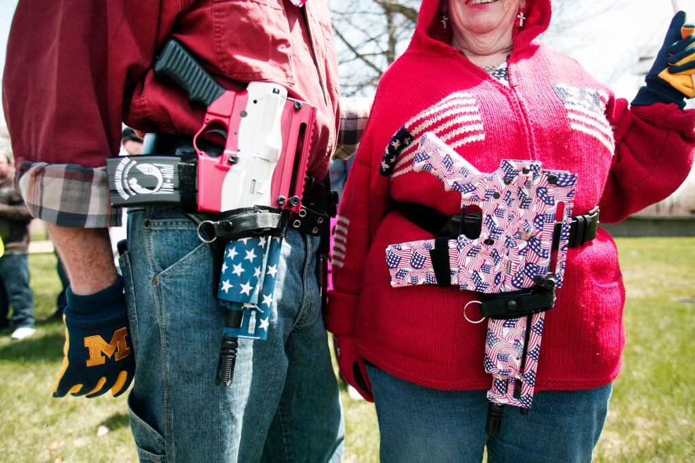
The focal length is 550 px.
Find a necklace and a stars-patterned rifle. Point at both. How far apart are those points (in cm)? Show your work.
Necklace: pixel (486, 67), depth ≈ 102.8 cm
Stars-patterned rifle: pixel (243, 187), depth ≈ 85.4 cm
Offset in the image plane ≈ 48.1 cm
Depth offset = 102.8 − 85.4 = 17.4 cm
Distance = √(offset in the image plane² + depth offset²) = √(48.1² + 17.4²) = 51.2 cm
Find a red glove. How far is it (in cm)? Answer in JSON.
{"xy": [353, 367], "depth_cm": 110.7}
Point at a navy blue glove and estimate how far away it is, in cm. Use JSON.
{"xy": [96, 344], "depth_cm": 82.8}
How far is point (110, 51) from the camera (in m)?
0.791
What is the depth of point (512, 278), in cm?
88.0
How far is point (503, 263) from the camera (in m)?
0.884
